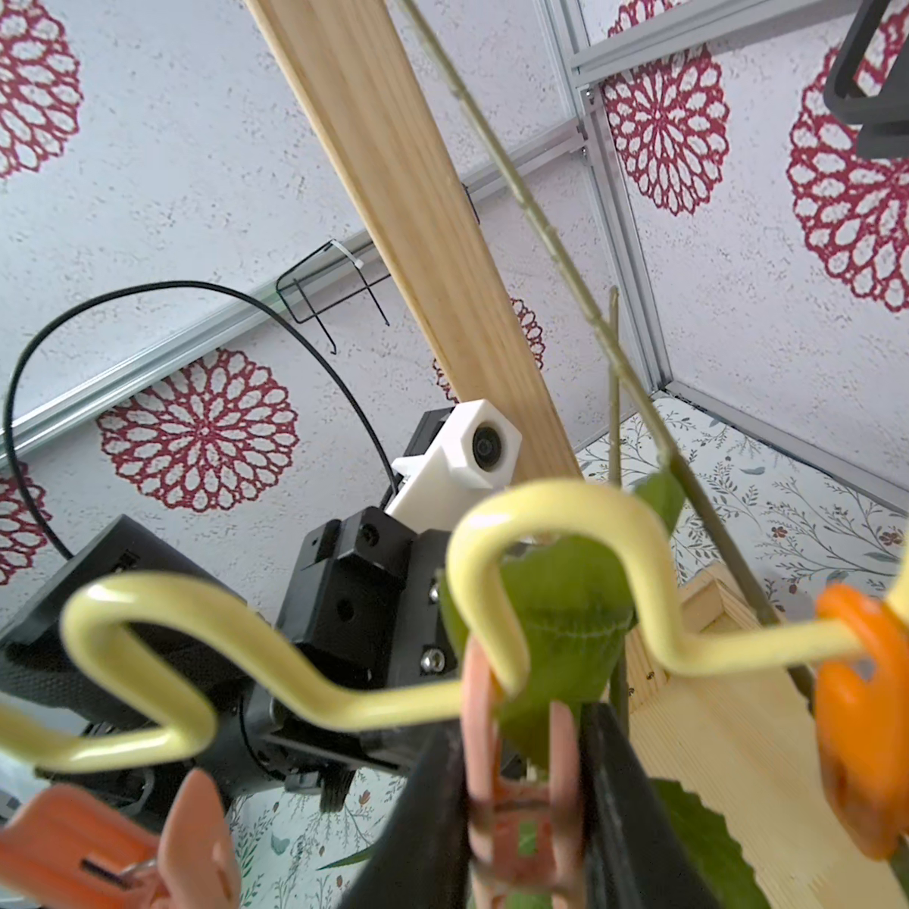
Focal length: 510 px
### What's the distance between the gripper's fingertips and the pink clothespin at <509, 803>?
It's 1.7 centimeters.

